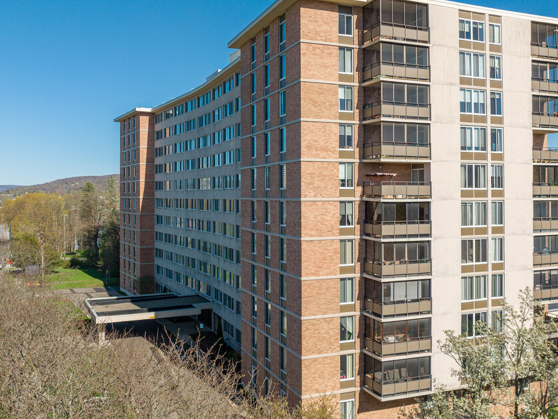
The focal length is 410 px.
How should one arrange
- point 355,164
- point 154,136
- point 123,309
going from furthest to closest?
1. point 154,136
2. point 123,309
3. point 355,164

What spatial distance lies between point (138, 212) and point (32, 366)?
35794mm

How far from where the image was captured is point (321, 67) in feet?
75.5

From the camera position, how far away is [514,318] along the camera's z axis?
2022cm

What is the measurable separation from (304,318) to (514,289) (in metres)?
13.6

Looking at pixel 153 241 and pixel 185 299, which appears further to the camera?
pixel 153 241

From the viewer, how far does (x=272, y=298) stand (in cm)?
2560

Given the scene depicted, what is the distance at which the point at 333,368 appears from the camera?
75.7 ft

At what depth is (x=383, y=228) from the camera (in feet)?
75.2

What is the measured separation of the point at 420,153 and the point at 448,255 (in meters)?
6.09

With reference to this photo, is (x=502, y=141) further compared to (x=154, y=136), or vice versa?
(x=154, y=136)

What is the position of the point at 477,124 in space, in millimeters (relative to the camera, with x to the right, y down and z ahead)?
(11727, -5070, 25355)

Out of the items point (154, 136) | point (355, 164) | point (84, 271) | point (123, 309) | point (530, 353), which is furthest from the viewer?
point (84, 271)

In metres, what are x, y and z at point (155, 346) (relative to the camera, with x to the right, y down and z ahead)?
(-10.35, 11.37, 33.73)

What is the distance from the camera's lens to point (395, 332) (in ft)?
76.0

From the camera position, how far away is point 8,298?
1294 inches

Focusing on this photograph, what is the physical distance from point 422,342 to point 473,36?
18135 millimetres

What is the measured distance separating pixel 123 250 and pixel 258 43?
41.9m

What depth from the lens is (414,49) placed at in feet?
78.9

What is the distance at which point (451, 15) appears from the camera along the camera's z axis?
2464 centimetres

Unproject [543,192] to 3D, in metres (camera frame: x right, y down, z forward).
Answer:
(16.68, -1.08, 27.45)

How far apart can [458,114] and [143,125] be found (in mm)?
40397

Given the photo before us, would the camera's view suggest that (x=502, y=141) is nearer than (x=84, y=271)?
Yes
